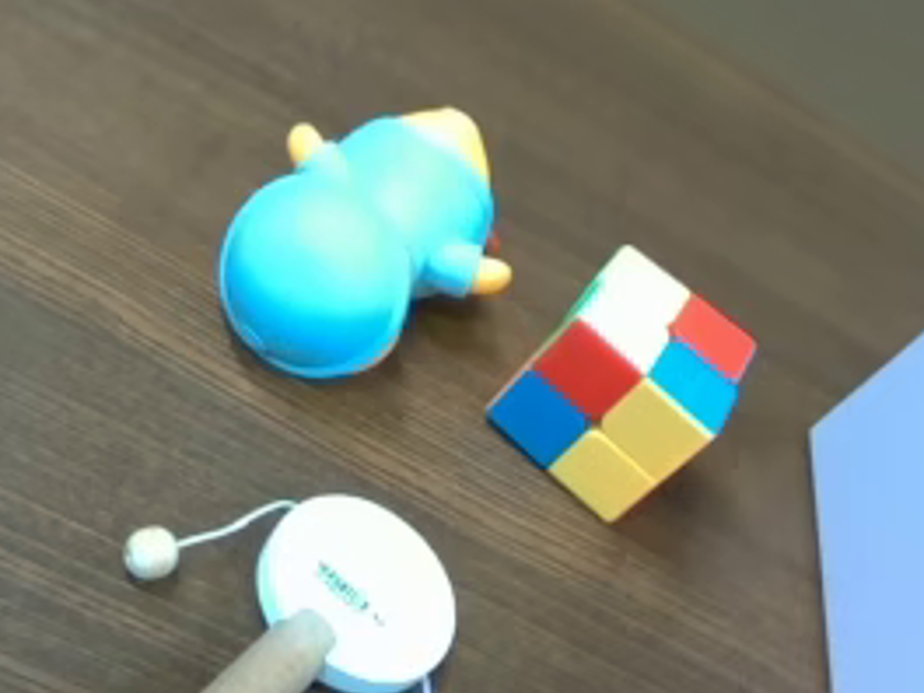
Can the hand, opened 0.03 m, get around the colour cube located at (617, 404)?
no
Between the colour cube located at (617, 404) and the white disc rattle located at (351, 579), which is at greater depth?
the colour cube
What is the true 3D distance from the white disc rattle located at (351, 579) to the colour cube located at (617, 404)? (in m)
0.092 m
